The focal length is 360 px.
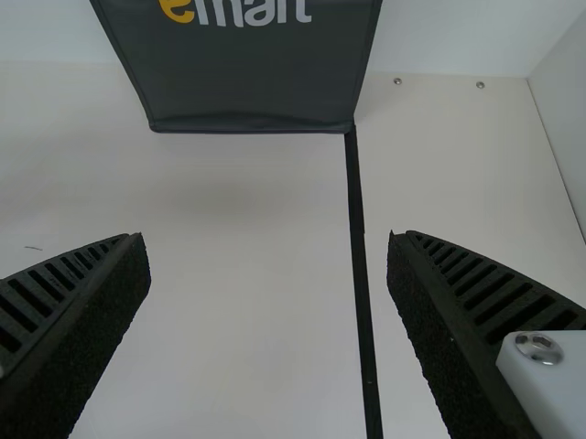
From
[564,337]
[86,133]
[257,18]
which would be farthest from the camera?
[86,133]

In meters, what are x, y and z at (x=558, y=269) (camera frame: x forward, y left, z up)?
(0.465, -0.346, -0.066)

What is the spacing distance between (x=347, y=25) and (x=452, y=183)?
0.874 ft

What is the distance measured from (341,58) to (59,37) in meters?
0.431

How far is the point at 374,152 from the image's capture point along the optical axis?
20.76 inches

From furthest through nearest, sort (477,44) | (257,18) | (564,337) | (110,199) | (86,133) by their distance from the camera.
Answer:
(477,44), (86,133), (110,199), (257,18), (564,337)

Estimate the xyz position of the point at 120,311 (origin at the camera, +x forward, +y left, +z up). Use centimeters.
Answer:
(9.6, 4.6, -2.5)

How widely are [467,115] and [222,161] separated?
390mm

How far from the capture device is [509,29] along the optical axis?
528 mm

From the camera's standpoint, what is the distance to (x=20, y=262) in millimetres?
436

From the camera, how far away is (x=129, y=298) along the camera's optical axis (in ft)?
0.334

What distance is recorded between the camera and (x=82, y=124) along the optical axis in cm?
52.4

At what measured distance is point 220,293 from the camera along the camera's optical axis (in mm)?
430

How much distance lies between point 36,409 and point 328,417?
372 mm

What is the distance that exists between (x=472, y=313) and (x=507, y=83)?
0.664 meters

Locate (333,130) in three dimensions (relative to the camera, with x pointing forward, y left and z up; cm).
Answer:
(53.3, -5.9, 13.2)

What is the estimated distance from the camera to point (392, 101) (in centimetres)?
57.1

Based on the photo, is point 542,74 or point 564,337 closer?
point 564,337

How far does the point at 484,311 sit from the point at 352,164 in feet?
1.483

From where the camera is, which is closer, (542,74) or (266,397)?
(266,397)

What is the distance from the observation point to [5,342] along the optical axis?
7.0 centimetres

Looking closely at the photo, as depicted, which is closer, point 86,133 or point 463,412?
point 463,412

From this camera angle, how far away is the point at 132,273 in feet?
0.339
